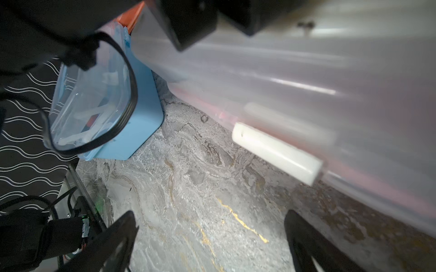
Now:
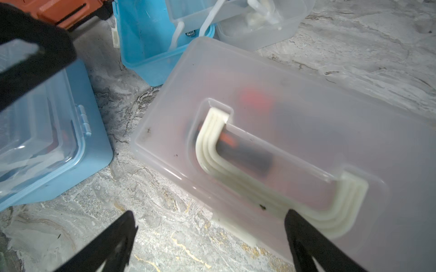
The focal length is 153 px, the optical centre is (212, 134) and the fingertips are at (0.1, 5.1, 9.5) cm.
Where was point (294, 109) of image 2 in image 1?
out of view
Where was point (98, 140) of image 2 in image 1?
[149, 100]
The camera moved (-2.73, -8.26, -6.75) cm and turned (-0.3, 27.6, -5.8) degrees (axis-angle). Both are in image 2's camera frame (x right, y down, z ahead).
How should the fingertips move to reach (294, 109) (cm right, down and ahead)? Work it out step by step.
In image 1: out of view, so can't triangulate
Depth by eye ≈ 13.3 cm
Right of the camera ≈ 7.1 cm
Down from the camera ≈ -2.0 cm
From the fingertips = (right, down, depth) − fingertips = (7.1, -2.0, 13.3) − (0.1, 5.1, 9.5) = (7.0, -7.1, 3.8) cm
If I closed now, would that point be between the fingertips? no
